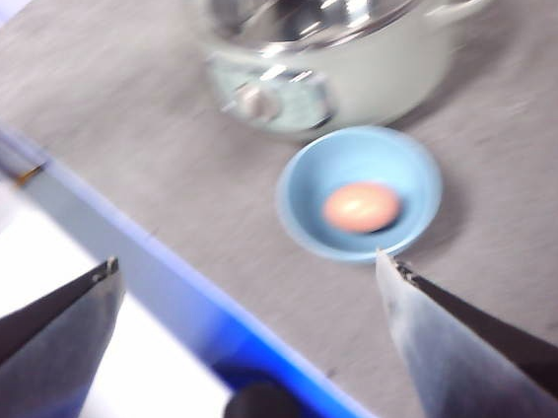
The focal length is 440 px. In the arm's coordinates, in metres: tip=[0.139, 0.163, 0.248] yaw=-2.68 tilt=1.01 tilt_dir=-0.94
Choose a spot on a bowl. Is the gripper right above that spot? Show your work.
Bowl: pixel (384, 156)
Going straight down, the gripper lands at: (334, 406)
Gap right in the picture ≈ 0.066 m
Gap up in the picture ≈ 0.186 m
Picture right, in the arm's axes = (cos(yaw), sin(yaw)) = (cos(-2.68), sin(-2.68)) = (-0.895, -0.445)
Picture up, in the arm's axes = (-sin(yaw), cos(yaw)) = (0.445, -0.895)
Move = gap right × picture right + gap up × picture up = 0.066 × (-0.895, -0.445) + 0.186 × (0.445, -0.895) = (0.024, -0.196) m
Goal = tip + move = (0.139, 0.163) + (0.024, -0.196) = (0.163, -0.033) m
Length of the move = √(0.024² + (-0.196)²) = 0.197 m
Lined up (within 0.02 m)? 0.197 ≥ 0.02, so no
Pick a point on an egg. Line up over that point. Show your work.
Egg: pixel (362, 207)
Going straight down, the gripper lands at: (334, 406)
Gap right in the picture ≈ 0.041 m
Gap up in the picture ≈ 0.139 m
Picture right, in the arm's axes = (cos(yaw), sin(yaw)) = (cos(-2.68), sin(-2.68)) = (-0.895, -0.445)
Picture up, in the arm's axes = (-sin(yaw), cos(yaw)) = (0.445, -0.895)
Move = gap right × picture right + gap up × picture up = 0.041 × (-0.895, -0.445) + 0.139 × (0.445, -0.895) = (0.025, -0.143) m
Goal = tip + move = (0.139, 0.163) + (0.025, -0.143) = (0.164, 0.020) m
Length of the move = √(0.025² + (-0.143)²) = 0.145 m
Already lined up (within 0.02 m)? 0.145 ≥ 0.02, so no
